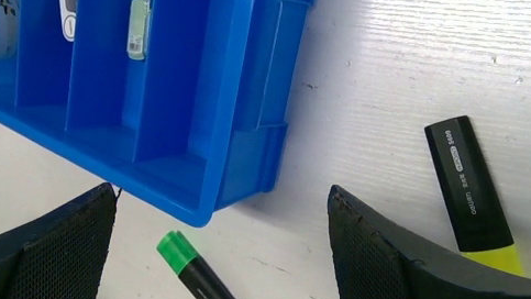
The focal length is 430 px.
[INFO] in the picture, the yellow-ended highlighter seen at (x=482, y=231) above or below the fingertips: Below.
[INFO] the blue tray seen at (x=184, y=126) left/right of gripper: Left.
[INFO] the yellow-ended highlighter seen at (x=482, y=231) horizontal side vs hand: Right.
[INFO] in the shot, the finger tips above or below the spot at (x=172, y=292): Above.
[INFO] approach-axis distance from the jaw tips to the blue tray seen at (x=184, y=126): 5.9 inches.
